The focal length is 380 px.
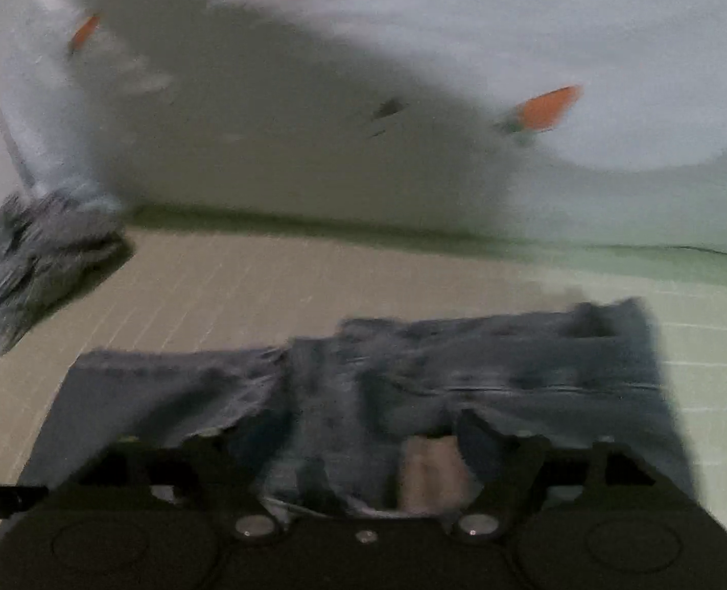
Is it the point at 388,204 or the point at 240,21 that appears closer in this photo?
the point at 240,21

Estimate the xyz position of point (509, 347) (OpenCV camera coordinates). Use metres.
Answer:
(0.077, 0.027, 0.188)

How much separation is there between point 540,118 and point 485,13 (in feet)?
0.297

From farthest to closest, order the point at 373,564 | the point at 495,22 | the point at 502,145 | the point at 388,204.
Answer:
the point at 388,204 > the point at 502,145 > the point at 495,22 > the point at 373,564

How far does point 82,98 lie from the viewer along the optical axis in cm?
29.8

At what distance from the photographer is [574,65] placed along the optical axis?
207 mm

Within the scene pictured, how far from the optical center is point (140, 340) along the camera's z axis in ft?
1.081

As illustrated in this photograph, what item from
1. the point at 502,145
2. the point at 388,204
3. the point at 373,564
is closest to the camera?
the point at 373,564

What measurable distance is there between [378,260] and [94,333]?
326 millimetres

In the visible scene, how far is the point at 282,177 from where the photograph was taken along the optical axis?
35.3 centimetres

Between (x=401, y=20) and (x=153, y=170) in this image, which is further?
(x=153, y=170)

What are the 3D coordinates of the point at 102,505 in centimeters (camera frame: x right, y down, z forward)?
(-4.9, 3.8, 5.0)

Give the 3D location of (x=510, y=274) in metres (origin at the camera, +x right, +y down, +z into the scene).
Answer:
(0.136, -0.020, 0.333)

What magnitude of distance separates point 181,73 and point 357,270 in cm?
25.0

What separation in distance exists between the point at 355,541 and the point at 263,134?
12.95 inches

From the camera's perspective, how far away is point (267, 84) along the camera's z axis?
26.4 centimetres

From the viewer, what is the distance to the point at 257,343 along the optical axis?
0.311 metres

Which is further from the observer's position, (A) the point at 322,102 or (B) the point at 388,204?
(B) the point at 388,204

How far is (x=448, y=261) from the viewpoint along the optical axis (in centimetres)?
35.7

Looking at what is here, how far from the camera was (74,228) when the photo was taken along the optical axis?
43.3 cm

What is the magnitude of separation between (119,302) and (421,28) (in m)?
0.415

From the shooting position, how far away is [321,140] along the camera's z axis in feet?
1.001

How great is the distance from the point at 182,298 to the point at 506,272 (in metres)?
0.327
